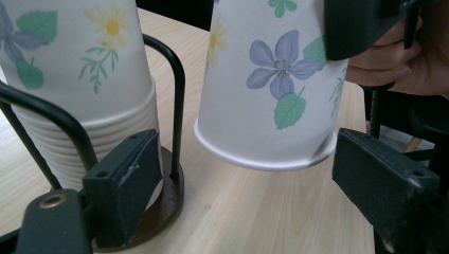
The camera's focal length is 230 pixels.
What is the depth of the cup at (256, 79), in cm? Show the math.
Physical size ≈ 5.5 cm
Endpoints: (205, 72), (340, 92)
Size in pixels = sqrt((340 - 205)^2 + (92 - 72)^2) = 136 px
Distance from the camera = focal length * physical size / size in pixels = 230 * 5.5 / 136 = 9.3 cm
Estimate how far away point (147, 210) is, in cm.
18.5
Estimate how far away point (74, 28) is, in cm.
8.7
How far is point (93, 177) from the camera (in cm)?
6.1
